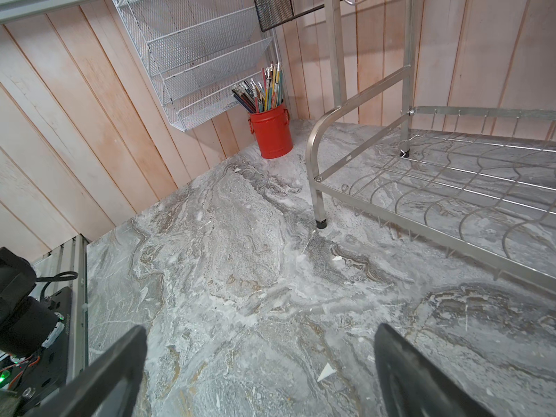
Given 80 cm, is the spot at pixel x=321, y=22 nearer the camera than that? True or false? -> True
The spot at pixel x=384, y=387 is less than 5 cm from camera, true? True or false? -> False
Quick sanity check: the spot at pixel x=405, y=245 more than 60 cm out from the camera? True or false? -> False
